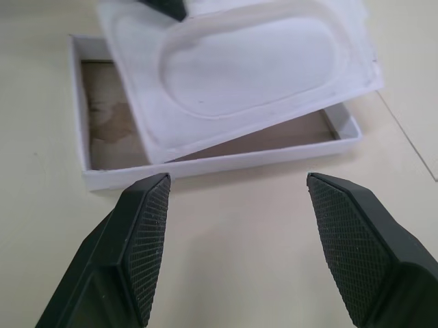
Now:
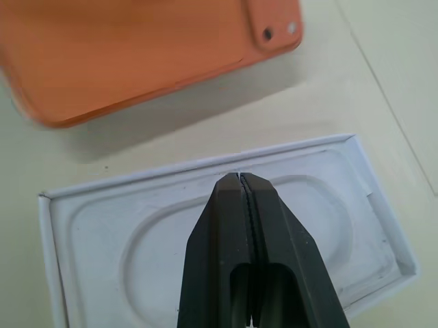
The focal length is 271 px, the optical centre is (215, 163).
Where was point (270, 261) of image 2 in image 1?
on the gripper
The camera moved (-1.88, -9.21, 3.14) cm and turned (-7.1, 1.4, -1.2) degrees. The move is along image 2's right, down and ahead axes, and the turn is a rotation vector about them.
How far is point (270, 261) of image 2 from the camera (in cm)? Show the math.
Same point in image 1: it moves with the camera, so can't triangulate
Depth: about 5.7 cm
